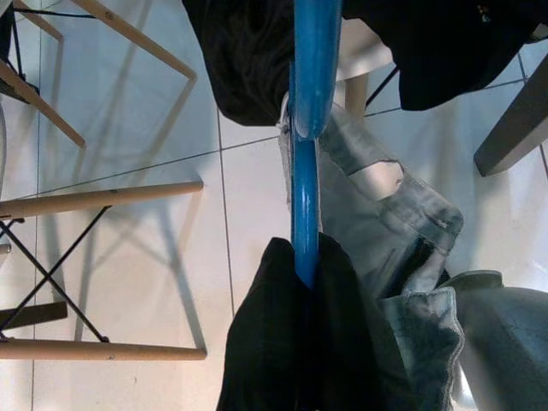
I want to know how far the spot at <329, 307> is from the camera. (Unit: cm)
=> Estimated at 6.8 cm.
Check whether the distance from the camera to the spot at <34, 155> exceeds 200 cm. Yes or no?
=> No.
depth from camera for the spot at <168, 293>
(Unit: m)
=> That's 0.726 m.
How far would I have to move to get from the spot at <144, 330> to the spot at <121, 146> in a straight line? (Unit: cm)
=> Best guess: 42.0 cm.
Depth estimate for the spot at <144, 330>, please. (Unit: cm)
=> It's roughly 73.6 cm from the lens.
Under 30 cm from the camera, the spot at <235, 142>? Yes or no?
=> No.
